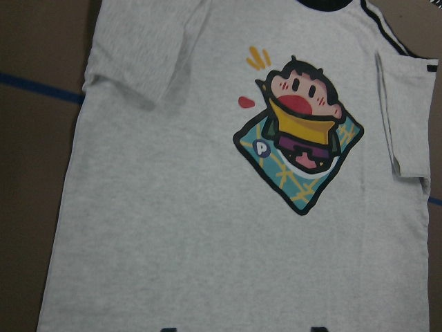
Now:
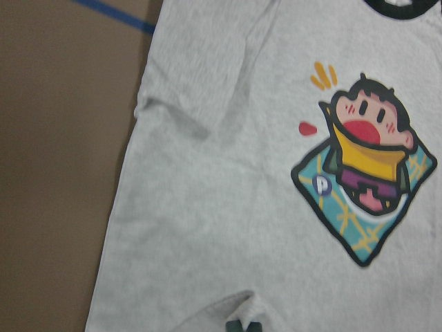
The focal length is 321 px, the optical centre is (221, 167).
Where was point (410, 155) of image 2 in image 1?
[340, 124]
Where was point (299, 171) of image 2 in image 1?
[240, 137]
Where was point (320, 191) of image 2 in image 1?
[260, 154]
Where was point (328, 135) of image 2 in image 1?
[265, 108]
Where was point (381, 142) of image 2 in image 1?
[313, 113]
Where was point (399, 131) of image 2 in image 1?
[329, 104]
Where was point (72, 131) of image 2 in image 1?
[24, 101]
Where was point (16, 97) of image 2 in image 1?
out of view
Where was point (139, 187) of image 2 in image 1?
[91, 152]
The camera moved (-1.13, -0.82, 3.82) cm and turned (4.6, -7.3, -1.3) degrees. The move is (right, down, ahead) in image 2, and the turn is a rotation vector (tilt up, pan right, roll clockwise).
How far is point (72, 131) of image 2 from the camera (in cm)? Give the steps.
Same point in image 1: (24, 101)
Lens distortion: small
With the camera's turn undone = (24, 101) rotated by (-4.6, 7.3, 1.3) degrees = (80, 127)
Parallax in x = 80 - 72 = 8 px, too small to triangulate
Depth ≈ 27.0 cm
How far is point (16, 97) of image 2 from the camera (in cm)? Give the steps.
Same point in image 1: out of view, so can't triangulate
Depth ≈ 26.0 cm
